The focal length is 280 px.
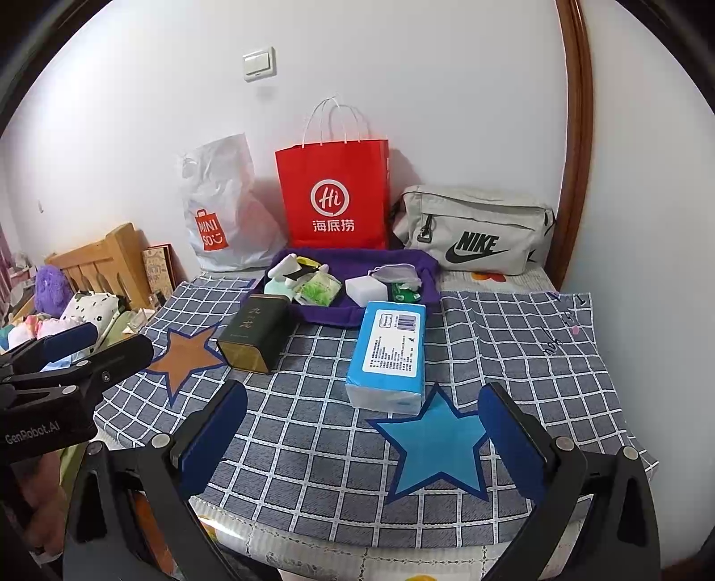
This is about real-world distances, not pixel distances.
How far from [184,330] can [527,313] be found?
2.218 feet

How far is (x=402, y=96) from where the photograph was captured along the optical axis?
0.501 metres

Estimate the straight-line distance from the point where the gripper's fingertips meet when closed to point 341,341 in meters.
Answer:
0.312

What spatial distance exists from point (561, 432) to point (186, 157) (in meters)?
0.828

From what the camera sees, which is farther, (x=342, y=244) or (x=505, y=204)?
(x=342, y=244)

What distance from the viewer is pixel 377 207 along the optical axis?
560 millimetres

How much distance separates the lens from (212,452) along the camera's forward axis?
0.074 metres

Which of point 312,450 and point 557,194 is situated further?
point 557,194

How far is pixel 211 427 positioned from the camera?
3.01 inches

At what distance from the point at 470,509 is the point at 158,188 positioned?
1126mm

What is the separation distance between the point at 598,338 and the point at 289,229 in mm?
794

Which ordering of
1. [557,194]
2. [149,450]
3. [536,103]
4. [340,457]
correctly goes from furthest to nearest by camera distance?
[557,194] > [536,103] > [340,457] > [149,450]

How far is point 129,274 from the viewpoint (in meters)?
0.780

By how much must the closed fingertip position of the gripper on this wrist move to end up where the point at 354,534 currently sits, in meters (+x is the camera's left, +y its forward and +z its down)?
(0.010, 0.077, 0.196)

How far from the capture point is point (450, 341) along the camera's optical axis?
424 millimetres

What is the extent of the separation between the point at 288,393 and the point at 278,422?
48 millimetres

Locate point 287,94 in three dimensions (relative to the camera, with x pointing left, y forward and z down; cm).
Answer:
(18.7, 51.5, -51.9)

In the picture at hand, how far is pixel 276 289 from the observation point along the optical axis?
1.621 ft

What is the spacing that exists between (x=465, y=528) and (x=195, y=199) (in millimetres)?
732

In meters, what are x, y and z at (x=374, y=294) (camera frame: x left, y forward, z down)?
(-0.019, 0.461, -0.016)

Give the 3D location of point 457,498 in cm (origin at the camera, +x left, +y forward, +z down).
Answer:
(-10.1, 22.8, 20.8)

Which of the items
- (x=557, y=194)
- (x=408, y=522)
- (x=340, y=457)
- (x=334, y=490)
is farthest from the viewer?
(x=557, y=194)

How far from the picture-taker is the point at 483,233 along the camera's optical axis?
1.744 ft

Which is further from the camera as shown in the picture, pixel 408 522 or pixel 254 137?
pixel 254 137

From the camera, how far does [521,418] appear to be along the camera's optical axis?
0.078 m

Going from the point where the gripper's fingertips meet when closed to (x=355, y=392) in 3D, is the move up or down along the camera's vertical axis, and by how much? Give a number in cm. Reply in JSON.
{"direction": "down", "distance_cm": 6.8}

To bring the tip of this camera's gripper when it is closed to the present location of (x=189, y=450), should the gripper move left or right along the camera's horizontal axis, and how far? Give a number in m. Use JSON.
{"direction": "left", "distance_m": 0.054}
